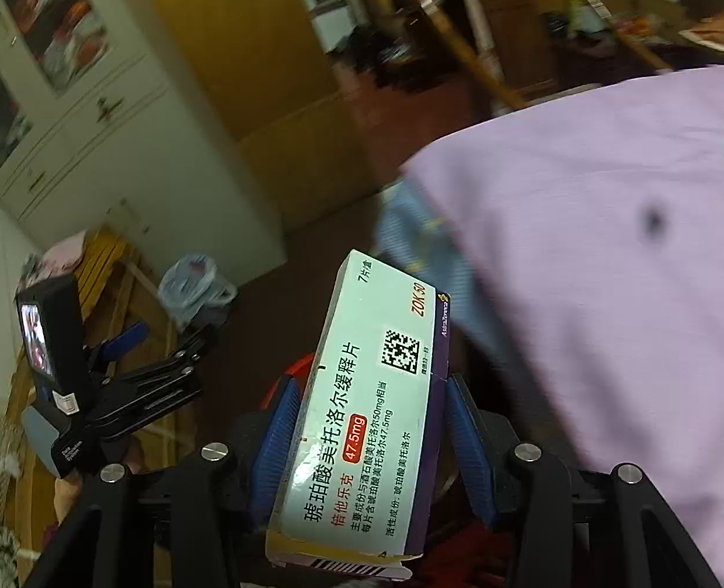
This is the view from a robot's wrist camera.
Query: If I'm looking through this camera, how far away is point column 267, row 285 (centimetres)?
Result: 145.0cm
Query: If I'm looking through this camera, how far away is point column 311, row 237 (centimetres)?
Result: 157.3cm
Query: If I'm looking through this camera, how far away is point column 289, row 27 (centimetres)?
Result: 114.5cm
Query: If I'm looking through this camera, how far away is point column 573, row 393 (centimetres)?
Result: 13.9cm
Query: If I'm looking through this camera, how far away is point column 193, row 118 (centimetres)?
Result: 96.1cm
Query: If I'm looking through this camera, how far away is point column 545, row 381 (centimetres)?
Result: 15.1cm
